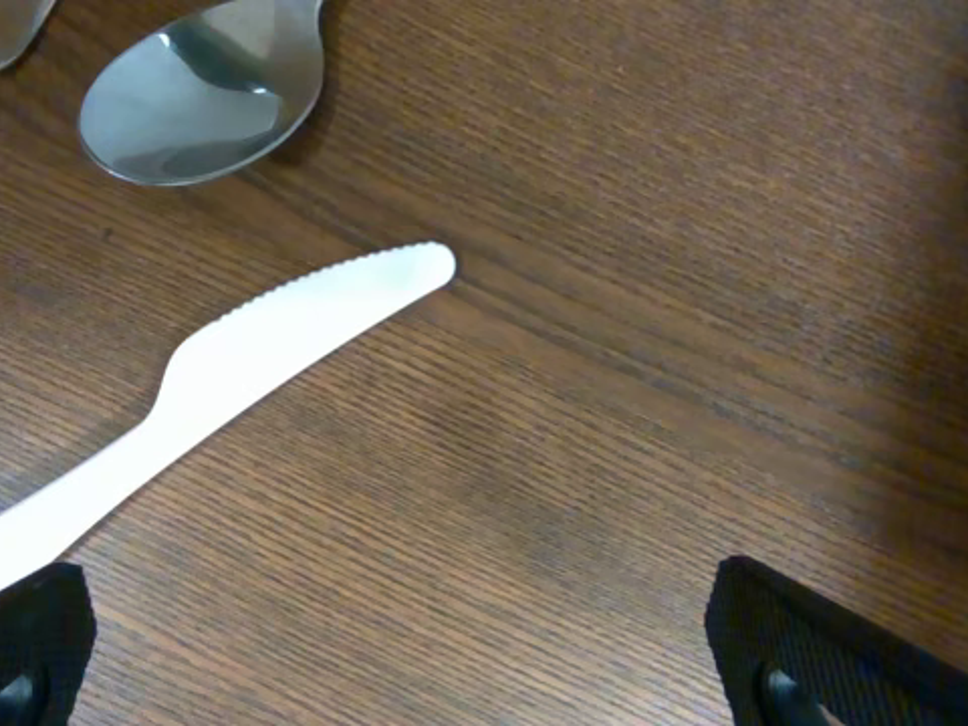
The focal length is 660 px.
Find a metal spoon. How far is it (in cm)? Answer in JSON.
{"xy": [204, 97], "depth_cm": 15.0}
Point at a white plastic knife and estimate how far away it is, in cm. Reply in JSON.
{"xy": [263, 343], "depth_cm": 16.0}
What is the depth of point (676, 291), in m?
0.16
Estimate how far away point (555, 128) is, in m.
0.17
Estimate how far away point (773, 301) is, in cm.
16.2
